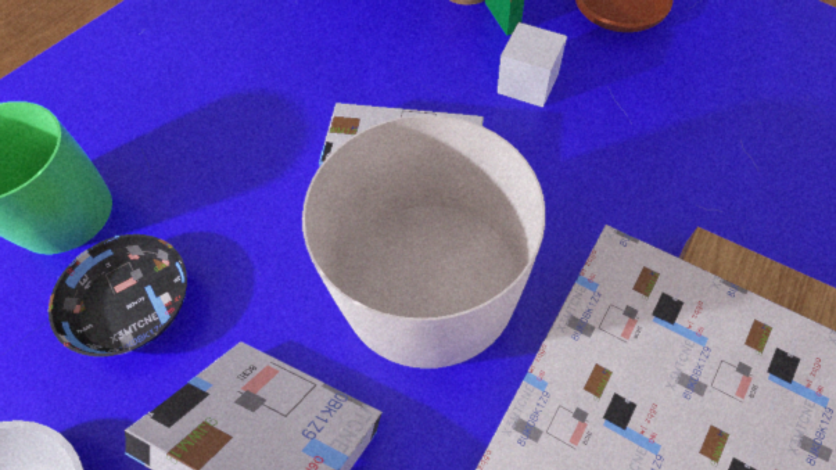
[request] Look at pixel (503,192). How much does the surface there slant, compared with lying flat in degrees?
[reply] 87 deg
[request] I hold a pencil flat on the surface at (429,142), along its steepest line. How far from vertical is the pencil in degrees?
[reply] 3 deg
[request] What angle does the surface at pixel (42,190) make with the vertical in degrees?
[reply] 1 deg
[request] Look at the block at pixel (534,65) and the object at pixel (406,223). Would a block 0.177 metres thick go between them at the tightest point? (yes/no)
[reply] no
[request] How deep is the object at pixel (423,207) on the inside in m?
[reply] 0.075 metres
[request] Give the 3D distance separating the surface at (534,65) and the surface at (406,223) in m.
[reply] 0.131 metres
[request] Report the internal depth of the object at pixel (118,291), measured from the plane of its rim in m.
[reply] 0.013 metres
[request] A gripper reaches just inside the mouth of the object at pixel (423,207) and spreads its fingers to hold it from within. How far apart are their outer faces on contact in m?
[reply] 0.107 metres
